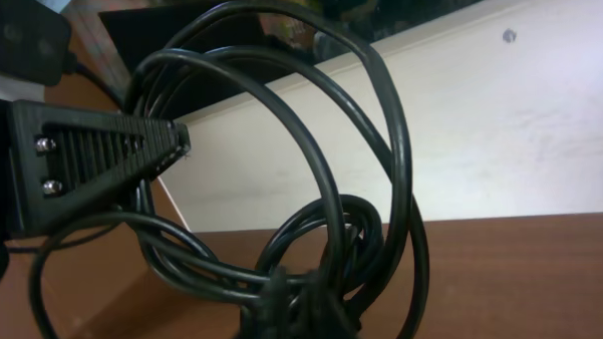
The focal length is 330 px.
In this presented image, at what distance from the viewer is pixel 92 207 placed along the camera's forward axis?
15.9 cm

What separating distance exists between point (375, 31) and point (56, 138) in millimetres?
612

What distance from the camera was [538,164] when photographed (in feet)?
1.843

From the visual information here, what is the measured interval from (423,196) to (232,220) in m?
0.598

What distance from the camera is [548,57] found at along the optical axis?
487mm

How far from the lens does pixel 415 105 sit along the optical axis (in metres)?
0.609

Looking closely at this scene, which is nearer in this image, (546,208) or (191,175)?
(546,208)

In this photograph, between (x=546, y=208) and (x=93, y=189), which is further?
(x=546, y=208)

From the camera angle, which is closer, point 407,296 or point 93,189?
point 93,189

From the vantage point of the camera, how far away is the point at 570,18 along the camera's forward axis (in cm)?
45.6

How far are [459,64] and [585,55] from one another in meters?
0.165

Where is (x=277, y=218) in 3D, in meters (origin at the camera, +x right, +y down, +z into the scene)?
(-0.068, 0.139, 0.933)

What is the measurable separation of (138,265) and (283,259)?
0.503 metres

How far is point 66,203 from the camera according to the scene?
0.499 feet

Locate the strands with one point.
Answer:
[401, 159]

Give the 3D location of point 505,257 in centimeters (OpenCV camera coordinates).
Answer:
(34.2, 14.7, 54.4)

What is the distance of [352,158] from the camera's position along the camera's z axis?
2.388 feet

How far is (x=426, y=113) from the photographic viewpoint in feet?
1.993
